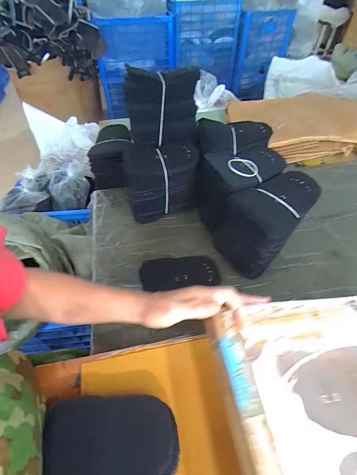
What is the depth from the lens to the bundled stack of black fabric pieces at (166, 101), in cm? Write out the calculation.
Edges: (161, 71), (161, 145)
Actual span across the view ≈ 15.3 cm
Span in the image = 145 - 71 = 74 px
Focal length ≈ 250 px
Depth = focal length * actual span / span in the image = 250 * 15.3 / 74 = 51.7 cm
